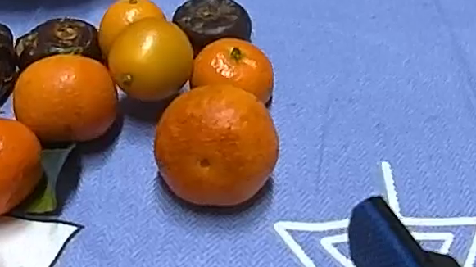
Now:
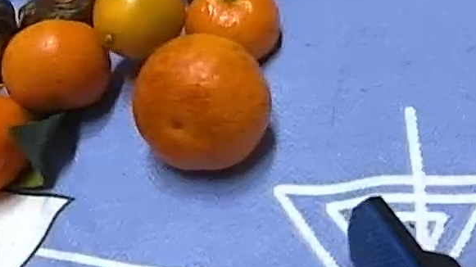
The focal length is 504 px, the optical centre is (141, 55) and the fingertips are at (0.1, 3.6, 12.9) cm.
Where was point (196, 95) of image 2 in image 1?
[227, 137]
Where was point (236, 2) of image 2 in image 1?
[242, 60]
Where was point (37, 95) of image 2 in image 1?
[53, 124]
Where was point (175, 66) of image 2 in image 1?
[208, 111]
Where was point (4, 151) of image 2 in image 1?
[21, 175]
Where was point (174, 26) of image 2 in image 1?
[185, 75]
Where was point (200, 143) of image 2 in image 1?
[222, 181]
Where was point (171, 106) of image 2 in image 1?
[202, 145]
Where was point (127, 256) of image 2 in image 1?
out of view
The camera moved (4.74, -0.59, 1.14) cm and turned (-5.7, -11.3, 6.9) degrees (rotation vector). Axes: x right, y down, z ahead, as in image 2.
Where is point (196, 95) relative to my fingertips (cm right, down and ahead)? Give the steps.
In image 1: (227, 137)
Lens distortion: small
With the camera's turn undone = (227, 137) rotated by (5.7, 11.3, -6.9) degrees = (339, 72)
Shift in x = 339 − 196 = 143 px
Pixels from centre = 339 − 141 = 198 px
Depth = (focal length × move right − pixels from centre × move ahead) ÷ shift = (504 × 4.74 − 198 × 1.14) ÷ 143 = (2388.96 − 225.72) ÷ 143 = 2163.24 ÷ 143 = 15.1 cm
Right of the camera = (x − centre x) × depth ÷ focal length = (196 − 141) × 15.1 ÷ 504 = 1.6 cm
Down from the camera = (y − centre y) × depth ÷ focal length = (95 − 55) × 15.1 ÷ 504 = 1.2 cm
From the fingertips = (right, down, depth) − fingertips = (1.6, 1.2, 15.1) − (0.1, 3.6, 12.9) = (1.5, -2.4, 2.2) cm
Would the fingertips close on that exact spot? no
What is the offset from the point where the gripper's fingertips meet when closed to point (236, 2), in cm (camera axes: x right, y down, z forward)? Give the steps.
In image 1: (242, 60)
Lens distortion: small
With the camera's turn undone = (242, 60) rotated by (5.7, 11.3, -6.9) degrees = (349, -11)
Shift in x = 349 − 236 = 113 px
Pixels from centre = 349 − 141 = 208 px
Depth = (focal length × move right − pixels from centre × move ahead) ÷ shift = (504 × 4.74 − 208 × 1.14) ÷ 113 = (2388.96 − 237.12) ÷ 113 = 2151.84 ÷ 113 = 19.0 cm
Right of the camera = (x − centre x) × depth ÷ focal length = (236 − 141) × 19.0 ÷ 504 = 3.6 cm
Down from the camera = (y − centre y) × depth ÷ focal length = (2 − 55) × 19.0 ÷ 504 = -2.0 cm
From the fingertips = (right, down, depth) − fingertips = (3.6, -2.0, 19.0) − (0.1, 3.6, 12.9) = (3.5, -5.6, 6.1) cm
Would the fingertips close on that exact spot? no
